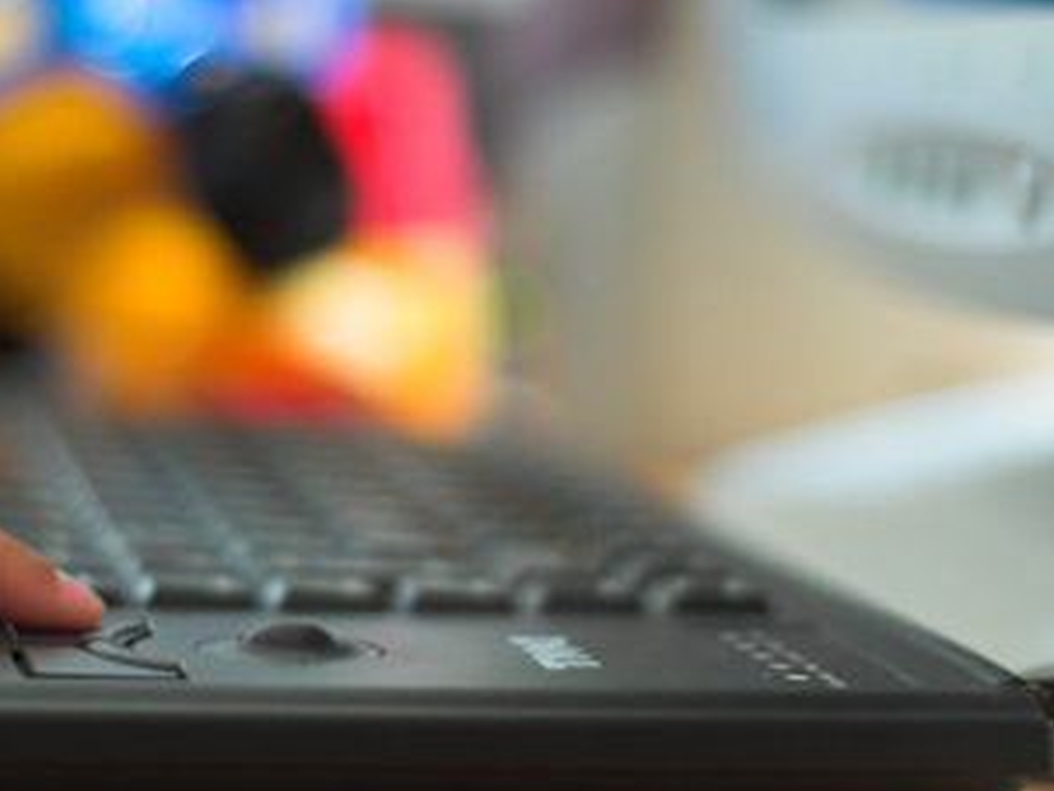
How far is the keyboard key at (705, 596) from where the picture was taken in cm? A rough figure will do.
63

Can you tell how far the black keyboard at (400, 635) is from the camera in cm? A rough figure will do.
60

What's the distance between the keyboard key at (705, 596) and the black keyboard at (400, 635) in cm? A rough figure will do.
5

